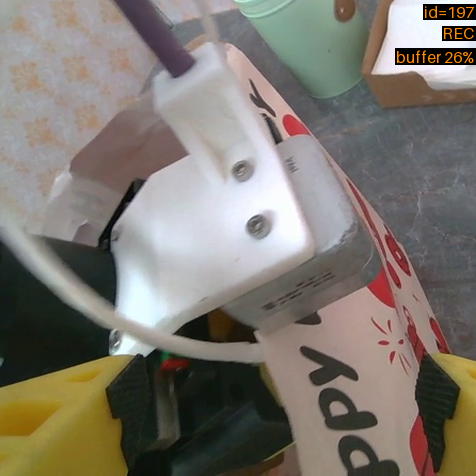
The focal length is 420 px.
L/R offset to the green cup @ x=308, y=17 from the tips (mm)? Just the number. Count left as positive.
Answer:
-29
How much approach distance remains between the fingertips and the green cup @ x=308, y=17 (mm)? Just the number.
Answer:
396
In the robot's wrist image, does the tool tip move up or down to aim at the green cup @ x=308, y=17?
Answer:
up
